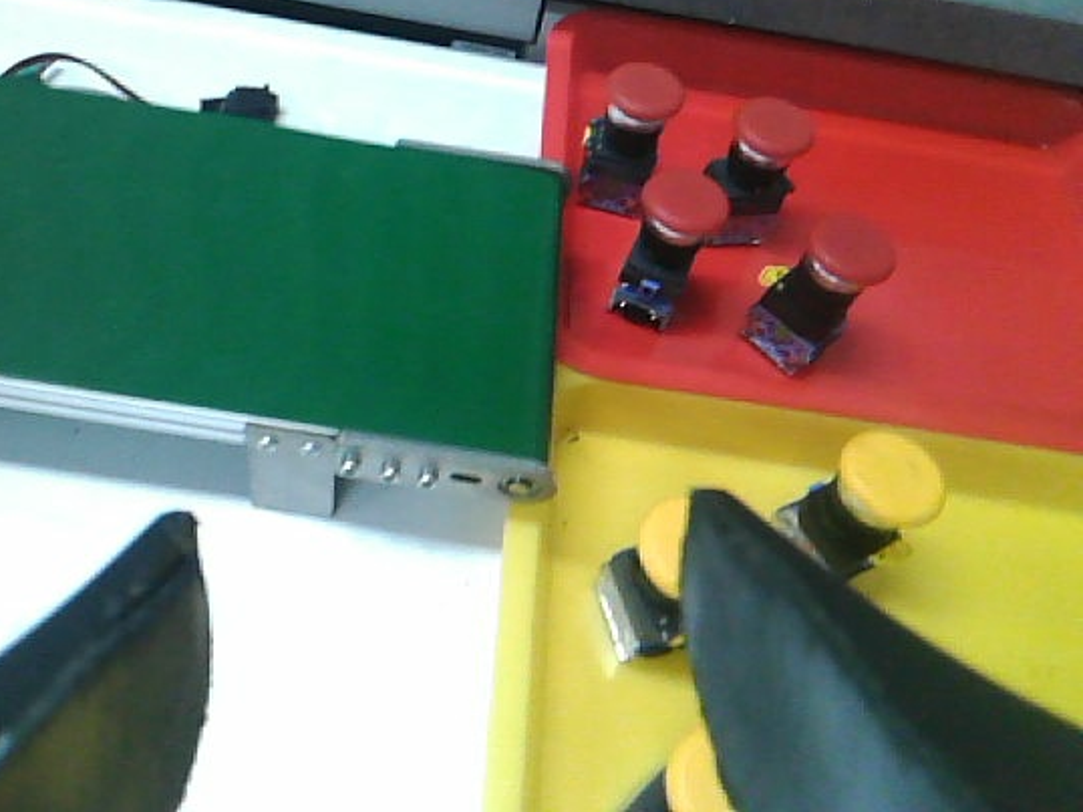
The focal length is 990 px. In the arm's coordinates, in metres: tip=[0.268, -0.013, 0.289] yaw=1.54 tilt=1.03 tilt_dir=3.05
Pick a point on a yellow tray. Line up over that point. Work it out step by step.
Yellow tray: at (985, 653)
Where the gripper would land: below the image
Offset right in the image ≈ 0.239 m
Offset up in the image ≈ 0.091 m
Image right, in the arm's axes = (cos(yaw), sin(yaw)) = (cos(1.54), sin(1.54)) = (0.031, 1.000)
Image up, in the arm's axes = (-sin(yaw), cos(yaw)) = (-1.000, 0.031)
Move = offset right × image right + offset up × image up = 0.239 × (0.031, 1.000) + 0.091 × (-1.000, 0.031) = (-0.084, 0.242) m
Target = tip + move = (0.268, -0.013) + (-0.084, 0.242) = (0.184, 0.229) m
Distance to move = √((-0.084)² + 0.242²) = 0.256 m
Lined up before moving (within 0.02 m)? 0.256 ≥ 0.02, so no
